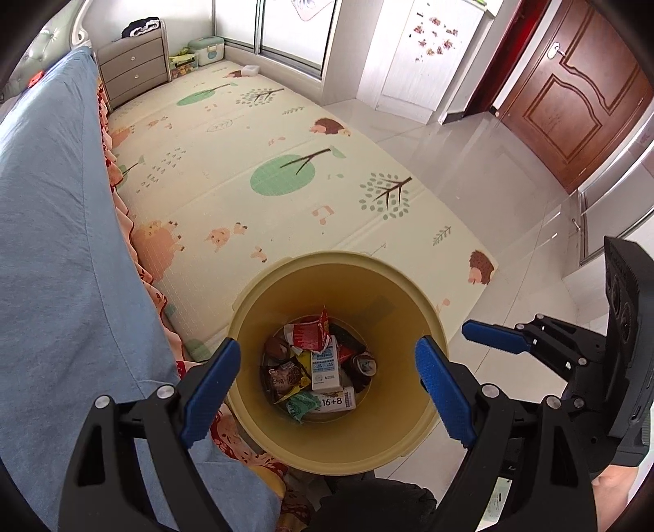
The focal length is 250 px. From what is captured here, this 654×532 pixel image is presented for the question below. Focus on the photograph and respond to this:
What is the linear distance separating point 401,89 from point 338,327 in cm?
107.1

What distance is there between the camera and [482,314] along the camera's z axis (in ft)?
2.202

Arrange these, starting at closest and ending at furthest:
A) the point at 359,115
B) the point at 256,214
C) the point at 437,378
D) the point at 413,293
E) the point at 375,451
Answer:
1. the point at 437,378
2. the point at 375,451
3. the point at 413,293
4. the point at 256,214
5. the point at 359,115

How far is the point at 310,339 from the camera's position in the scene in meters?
0.485

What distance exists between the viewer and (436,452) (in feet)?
1.574

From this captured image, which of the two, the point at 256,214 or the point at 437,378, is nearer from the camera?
the point at 437,378

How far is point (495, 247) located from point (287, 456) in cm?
93.7

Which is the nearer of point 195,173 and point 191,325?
point 191,325

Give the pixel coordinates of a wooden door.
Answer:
[572, 102]

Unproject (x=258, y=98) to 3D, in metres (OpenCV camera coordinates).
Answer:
(-0.313, -0.793, 0.907)

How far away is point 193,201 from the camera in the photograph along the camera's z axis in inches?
25.01

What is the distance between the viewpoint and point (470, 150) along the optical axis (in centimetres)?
106.1

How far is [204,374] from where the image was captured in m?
0.082

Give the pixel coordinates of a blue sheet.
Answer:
(53, 246)

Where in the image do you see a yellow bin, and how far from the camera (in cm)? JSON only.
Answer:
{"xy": [262, 295], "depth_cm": 30.7}

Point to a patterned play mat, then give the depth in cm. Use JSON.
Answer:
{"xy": [254, 164], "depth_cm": 72.6}

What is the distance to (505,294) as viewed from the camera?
0.723 metres

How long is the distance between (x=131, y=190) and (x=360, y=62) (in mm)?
1072

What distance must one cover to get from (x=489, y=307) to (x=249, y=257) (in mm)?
734

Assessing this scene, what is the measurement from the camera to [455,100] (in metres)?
0.973

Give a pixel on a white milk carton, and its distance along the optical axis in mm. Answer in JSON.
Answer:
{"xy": [325, 368], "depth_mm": 459}

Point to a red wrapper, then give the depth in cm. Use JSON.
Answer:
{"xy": [311, 334], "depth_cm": 49.1}

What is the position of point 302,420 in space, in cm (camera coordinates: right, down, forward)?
(-5.0, 28.9, 43.5)
